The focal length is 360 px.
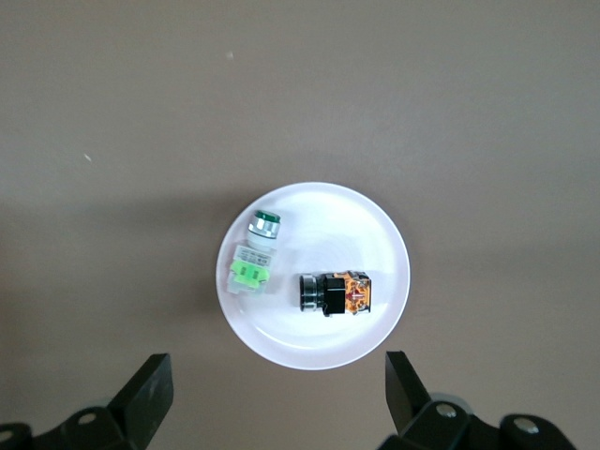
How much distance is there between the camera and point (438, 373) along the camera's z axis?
38.1 cm

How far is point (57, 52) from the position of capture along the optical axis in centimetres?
33.4

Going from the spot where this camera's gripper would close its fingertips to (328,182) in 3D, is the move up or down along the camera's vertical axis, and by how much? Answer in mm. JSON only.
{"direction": "up", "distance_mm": 103}

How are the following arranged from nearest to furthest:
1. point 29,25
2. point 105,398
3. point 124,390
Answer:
point 124,390 → point 29,25 → point 105,398

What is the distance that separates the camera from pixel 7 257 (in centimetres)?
36.0

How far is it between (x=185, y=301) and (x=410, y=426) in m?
0.308

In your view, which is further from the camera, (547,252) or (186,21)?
(547,252)

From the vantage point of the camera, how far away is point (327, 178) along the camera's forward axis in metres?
0.353

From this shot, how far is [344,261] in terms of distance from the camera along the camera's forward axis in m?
0.362

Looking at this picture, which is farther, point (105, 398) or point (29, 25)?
point (105, 398)

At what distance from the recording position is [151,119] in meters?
0.343

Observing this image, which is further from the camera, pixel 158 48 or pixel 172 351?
pixel 172 351

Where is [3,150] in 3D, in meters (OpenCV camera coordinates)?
(-0.287, -0.073, 0.345)

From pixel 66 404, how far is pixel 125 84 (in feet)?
1.102

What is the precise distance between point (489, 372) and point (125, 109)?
45.5 cm

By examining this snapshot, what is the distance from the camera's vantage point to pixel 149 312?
36.9 cm

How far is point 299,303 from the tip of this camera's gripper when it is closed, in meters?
0.205

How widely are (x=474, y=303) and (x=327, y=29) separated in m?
0.305

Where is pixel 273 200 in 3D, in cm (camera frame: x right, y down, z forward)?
(-2.7, -2.5, 34.3)

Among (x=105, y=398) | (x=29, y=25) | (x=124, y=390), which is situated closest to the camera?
(x=124, y=390)

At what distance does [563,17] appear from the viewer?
13.14 inches

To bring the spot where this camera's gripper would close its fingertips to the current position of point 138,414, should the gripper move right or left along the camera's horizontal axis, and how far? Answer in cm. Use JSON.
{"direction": "left", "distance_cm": 4.4}

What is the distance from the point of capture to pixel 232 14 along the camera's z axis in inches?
13.02

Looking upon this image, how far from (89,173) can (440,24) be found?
361mm

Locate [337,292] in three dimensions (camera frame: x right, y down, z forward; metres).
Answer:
(0.032, 0.062, 0.336)

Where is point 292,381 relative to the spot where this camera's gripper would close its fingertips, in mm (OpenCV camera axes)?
(1, 103, 217)

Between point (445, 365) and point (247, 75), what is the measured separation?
13.96 inches
